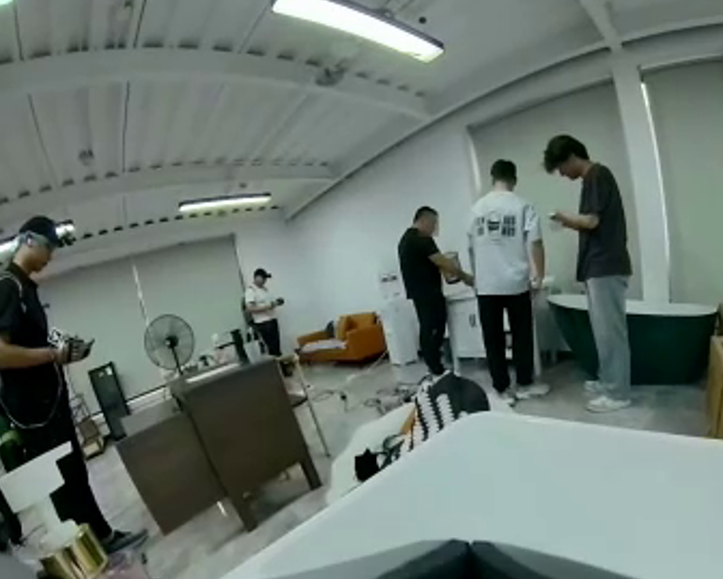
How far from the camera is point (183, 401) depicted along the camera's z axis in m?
1.445

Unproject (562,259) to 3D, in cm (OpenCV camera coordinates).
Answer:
(185.6, -37.6, 276.4)

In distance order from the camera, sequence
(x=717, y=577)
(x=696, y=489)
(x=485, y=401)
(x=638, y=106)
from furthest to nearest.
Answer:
1. (x=638, y=106)
2. (x=485, y=401)
3. (x=696, y=489)
4. (x=717, y=577)

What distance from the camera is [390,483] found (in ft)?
1.934

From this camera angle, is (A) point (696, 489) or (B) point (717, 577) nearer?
(B) point (717, 577)

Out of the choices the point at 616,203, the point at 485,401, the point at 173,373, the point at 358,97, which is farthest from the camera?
the point at 173,373

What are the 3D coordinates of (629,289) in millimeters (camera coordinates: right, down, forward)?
(2317, -134, 2299)

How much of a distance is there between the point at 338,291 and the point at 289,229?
5.998 ft

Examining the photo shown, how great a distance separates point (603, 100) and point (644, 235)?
4.299ft

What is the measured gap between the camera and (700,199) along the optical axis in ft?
5.784

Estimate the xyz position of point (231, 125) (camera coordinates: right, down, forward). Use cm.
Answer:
(-136.2, -166.6, 341.7)

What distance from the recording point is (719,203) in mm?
1633

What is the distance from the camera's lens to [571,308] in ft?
6.633

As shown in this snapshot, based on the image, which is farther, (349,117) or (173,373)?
(173,373)

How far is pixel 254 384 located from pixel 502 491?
1.358 meters

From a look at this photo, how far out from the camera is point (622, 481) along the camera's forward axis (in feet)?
1.232

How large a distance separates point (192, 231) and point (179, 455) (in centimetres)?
511.7

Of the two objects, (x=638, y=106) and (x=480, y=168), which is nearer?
(x=638, y=106)

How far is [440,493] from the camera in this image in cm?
55.7

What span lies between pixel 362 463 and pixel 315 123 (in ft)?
11.700

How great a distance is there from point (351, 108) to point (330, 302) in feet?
10.581

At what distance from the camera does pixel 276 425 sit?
5.326 ft

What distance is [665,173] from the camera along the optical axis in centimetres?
198.2
